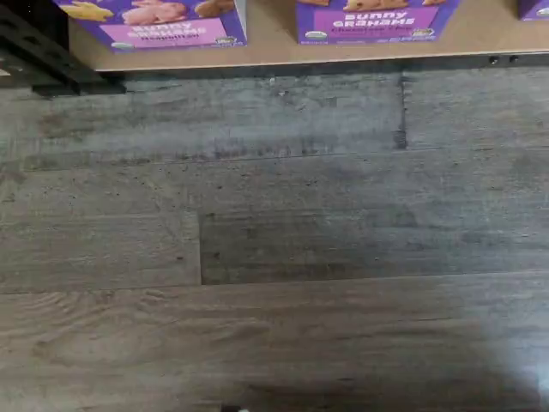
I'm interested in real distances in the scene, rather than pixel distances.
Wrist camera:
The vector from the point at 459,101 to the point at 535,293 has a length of 0.227 m.
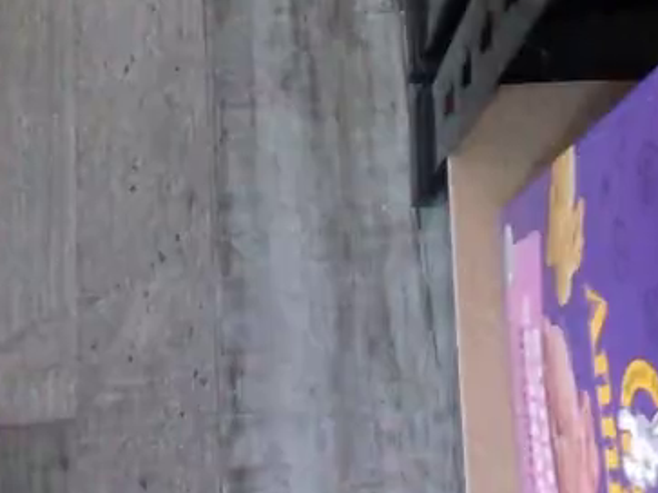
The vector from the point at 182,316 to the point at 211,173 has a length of 0.061 m.
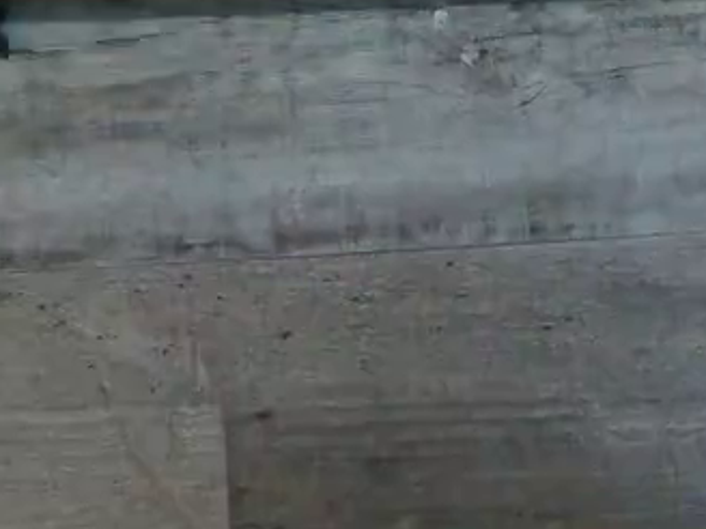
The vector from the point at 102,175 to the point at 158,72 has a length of 0.047 m.
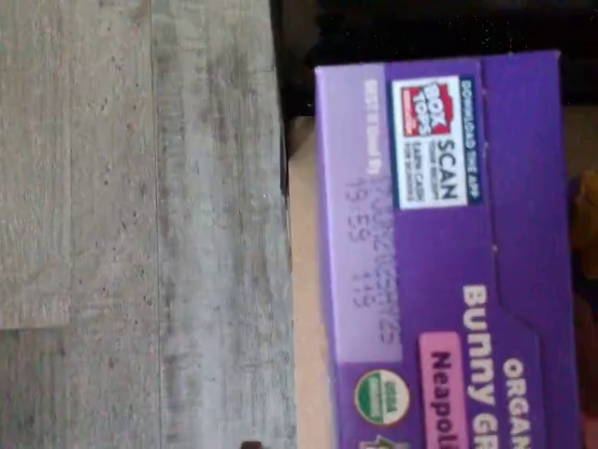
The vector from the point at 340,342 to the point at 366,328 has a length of 0.005 m.
